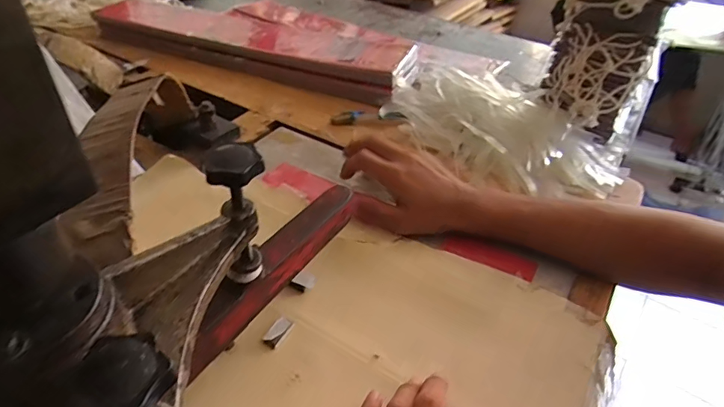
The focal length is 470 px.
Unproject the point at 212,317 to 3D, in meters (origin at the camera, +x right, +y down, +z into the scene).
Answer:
(-0.100, 0.076, 0.313)

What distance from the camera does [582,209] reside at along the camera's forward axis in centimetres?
44.2

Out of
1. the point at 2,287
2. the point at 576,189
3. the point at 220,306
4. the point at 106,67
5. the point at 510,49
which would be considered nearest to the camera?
the point at 2,287

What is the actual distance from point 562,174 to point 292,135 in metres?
0.341

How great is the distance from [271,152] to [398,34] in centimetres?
54.6

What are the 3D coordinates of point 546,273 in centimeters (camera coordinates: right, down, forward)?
(17.3, 6.6, 44.1)

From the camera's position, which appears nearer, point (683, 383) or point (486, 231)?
point (486, 231)

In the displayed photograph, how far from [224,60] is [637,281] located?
667 millimetres

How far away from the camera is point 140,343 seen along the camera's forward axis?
17.2 cm

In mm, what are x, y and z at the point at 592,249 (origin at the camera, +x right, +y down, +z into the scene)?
(217, 43, 442)

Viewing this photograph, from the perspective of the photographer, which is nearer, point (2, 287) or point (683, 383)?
point (2, 287)

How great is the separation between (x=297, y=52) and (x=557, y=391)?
2.060 ft

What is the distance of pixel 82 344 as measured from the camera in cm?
19.2

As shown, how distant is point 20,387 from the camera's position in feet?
0.581

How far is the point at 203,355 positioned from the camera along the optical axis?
30.4 cm

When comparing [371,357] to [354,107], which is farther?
[354,107]

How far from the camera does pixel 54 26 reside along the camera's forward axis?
889 mm

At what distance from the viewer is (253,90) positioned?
2.354 ft

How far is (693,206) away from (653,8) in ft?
7.370

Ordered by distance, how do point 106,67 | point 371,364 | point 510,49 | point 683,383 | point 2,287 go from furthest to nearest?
point 683,383, point 510,49, point 106,67, point 371,364, point 2,287

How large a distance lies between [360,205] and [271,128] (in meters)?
0.234

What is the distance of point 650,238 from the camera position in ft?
1.408

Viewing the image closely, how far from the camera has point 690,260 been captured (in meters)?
0.419
